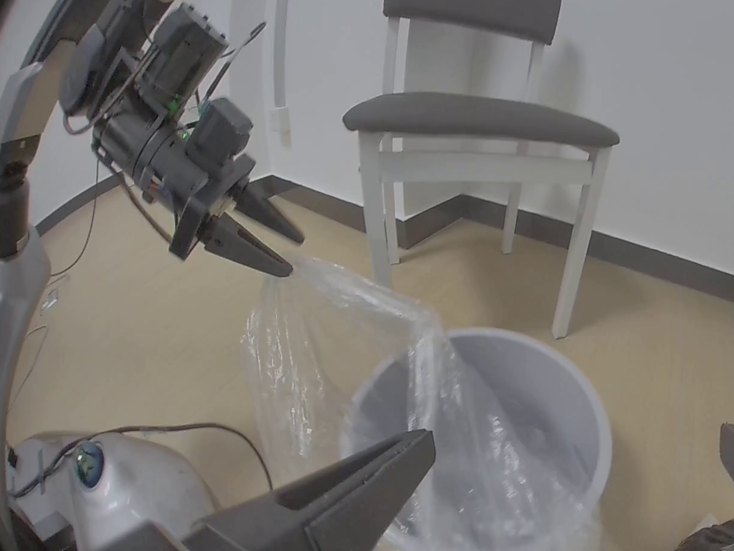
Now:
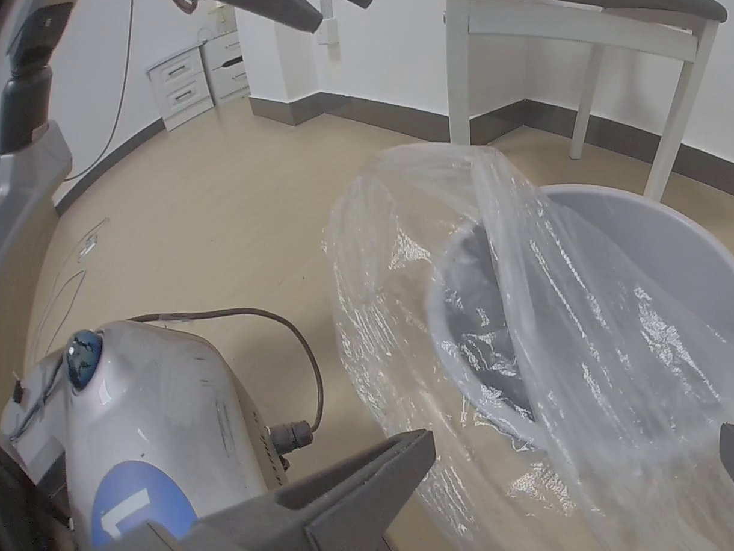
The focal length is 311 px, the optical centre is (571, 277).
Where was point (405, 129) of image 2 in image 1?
[348, 222]
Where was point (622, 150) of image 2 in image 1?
[551, 240]
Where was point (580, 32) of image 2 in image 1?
[480, 175]
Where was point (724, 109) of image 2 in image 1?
[641, 201]
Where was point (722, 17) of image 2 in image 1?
[616, 141]
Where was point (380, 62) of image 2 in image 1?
[326, 157]
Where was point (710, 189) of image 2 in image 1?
[634, 274]
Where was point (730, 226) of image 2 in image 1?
[650, 311]
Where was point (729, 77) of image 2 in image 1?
[644, 172]
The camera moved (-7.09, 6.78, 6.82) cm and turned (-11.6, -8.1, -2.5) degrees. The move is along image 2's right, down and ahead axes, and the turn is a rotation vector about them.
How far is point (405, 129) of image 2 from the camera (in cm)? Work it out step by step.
Match in image 1: (348, 222)
Lens distortion: too large to triangulate
Estimated depth ≈ 84.2 cm
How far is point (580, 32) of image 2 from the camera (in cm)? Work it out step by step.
Match in image 1: (480, 175)
Lens distortion: too large to triangulate
Estimated depth ≈ 31.4 cm
